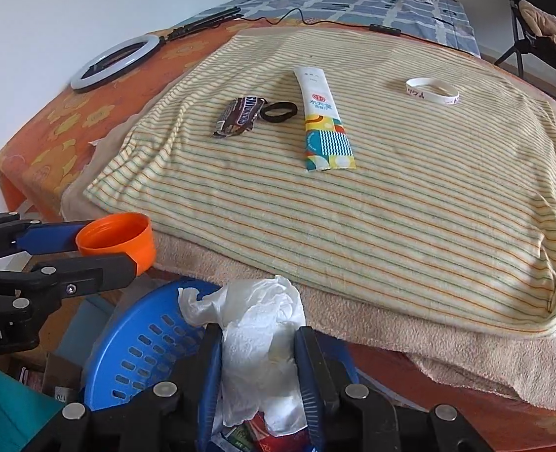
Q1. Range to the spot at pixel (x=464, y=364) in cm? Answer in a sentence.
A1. The spot at pixel (x=464, y=364) appears at a camera distance of 15.6 cm.

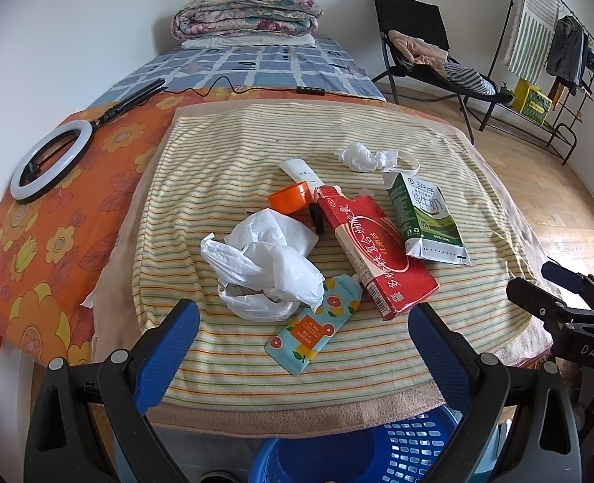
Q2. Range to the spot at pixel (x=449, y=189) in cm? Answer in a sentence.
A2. The spot at pixel (x=449, y=189) appears at a camera distance of 35.8 cm.

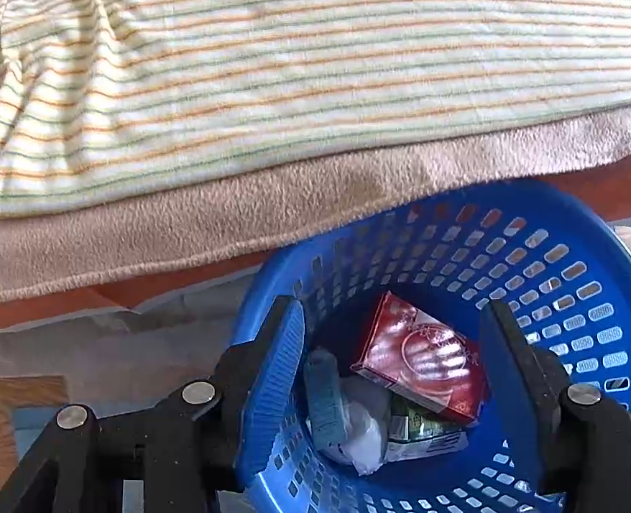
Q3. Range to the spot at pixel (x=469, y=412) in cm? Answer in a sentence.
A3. The spot at pixel (x=469, y=412) appears at a camera distance of 38.5 cm.

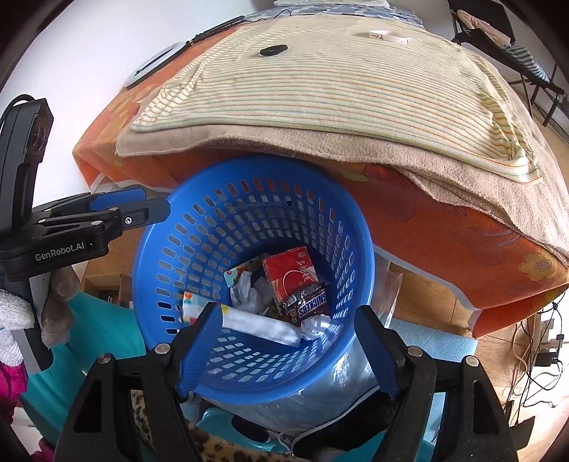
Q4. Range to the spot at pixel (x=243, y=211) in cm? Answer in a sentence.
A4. The spot at pixel (x=243, y=211) appears at a camera distance of 31.5 cm.

